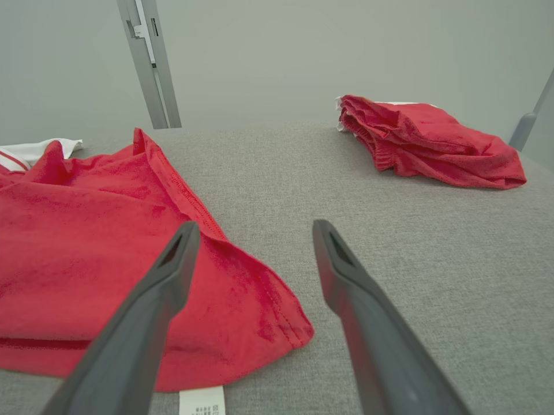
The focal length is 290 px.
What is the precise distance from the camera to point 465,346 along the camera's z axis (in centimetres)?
17.6

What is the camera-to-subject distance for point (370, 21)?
651 millimetres

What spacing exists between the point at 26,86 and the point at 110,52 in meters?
0.246

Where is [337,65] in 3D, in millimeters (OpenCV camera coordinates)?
(144, -341, 699)

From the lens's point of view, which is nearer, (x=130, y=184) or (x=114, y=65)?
(x=130, y=184)

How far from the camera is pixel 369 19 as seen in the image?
648 mm

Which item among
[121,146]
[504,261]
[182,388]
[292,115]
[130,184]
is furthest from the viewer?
[292,115]

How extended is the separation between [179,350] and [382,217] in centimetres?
19.2

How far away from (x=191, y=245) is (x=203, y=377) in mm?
98

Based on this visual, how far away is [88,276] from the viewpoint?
0.561 feet

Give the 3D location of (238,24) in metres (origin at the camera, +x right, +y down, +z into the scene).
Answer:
(-0.086, -0.407, 0.618)

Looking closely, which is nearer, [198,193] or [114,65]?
[198,193]

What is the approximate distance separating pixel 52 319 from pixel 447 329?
9.26 inches

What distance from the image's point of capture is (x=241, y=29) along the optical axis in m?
0.625

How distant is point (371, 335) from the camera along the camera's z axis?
0.069 metres

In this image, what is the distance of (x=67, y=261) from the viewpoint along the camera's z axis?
0.172 m

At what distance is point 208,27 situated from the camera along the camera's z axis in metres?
0.613

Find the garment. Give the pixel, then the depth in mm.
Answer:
(49, 242), 180 mm
